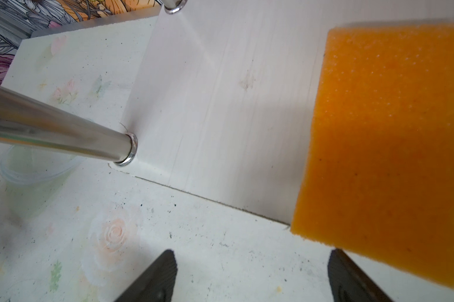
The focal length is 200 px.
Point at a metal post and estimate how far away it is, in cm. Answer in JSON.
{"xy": [45, 128], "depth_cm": 12.9}
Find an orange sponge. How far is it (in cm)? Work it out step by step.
Location: (382, 199)
Edge pixels: (376, 259), (389, 27)
Apparent size = √((389 - 376)² + (259 - 27)²) = 232 px
Actual size ≈ 11.4 cm
Distance from the camera = focal length × actual size / apparent size = 200 × 11.4 / 232 = 9.8 cm
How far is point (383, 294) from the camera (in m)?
0.066
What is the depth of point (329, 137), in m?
0.107
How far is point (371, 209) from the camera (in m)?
0.093
